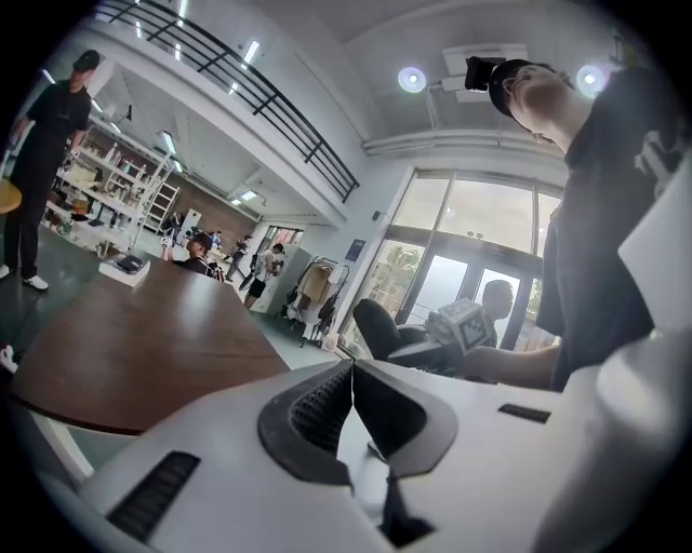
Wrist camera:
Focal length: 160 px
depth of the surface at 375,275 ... 3.2 meters.
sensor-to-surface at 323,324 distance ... 2.5 meters.
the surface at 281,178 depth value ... 2.4 meters.
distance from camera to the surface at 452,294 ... 2.2 meters.
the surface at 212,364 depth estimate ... 0.4 meters.
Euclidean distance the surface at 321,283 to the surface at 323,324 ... 0.9 meters.
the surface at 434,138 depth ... 2.6 meters.
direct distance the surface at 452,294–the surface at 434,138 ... 3.2 meters.
